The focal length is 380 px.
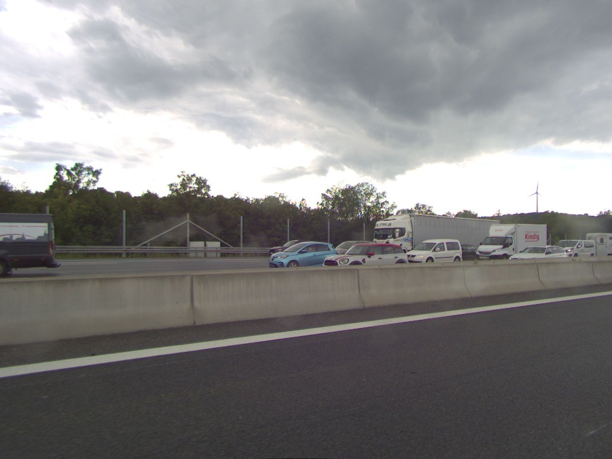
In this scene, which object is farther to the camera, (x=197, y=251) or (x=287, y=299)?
(x=197, y=251)

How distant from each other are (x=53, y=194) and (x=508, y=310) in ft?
245

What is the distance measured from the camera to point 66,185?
2459 inches

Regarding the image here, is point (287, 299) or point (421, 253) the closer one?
point (287, 299)

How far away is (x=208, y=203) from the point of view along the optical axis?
2741 inches

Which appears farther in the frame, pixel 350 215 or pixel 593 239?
pixel 350 215

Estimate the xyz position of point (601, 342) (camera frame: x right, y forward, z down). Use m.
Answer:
(4.14, 5.32, 1.53)

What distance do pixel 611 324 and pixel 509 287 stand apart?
4147 millimetres

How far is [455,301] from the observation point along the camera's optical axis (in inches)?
319

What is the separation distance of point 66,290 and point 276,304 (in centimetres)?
326

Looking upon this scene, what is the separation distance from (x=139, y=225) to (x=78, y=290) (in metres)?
62.8

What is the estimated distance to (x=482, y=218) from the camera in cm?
4030

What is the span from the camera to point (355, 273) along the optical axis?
8.00 metres

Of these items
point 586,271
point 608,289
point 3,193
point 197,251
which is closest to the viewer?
point 608,289

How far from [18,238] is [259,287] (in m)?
14.6

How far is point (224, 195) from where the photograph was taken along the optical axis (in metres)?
79.8

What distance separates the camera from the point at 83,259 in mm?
24408

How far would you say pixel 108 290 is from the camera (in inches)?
218

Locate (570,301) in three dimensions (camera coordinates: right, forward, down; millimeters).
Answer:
(6102, 8789, 1608)

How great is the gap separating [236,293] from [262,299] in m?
0.51

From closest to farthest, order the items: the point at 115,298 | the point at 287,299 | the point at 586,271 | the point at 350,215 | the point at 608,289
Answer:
the point at 115,298, the point at 287,299, the point at 608,289, the point at 586,271, the point at 350,215

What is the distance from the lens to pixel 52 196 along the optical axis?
57145mm

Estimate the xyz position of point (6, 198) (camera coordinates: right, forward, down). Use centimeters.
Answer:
(-4530, 5635, -452)
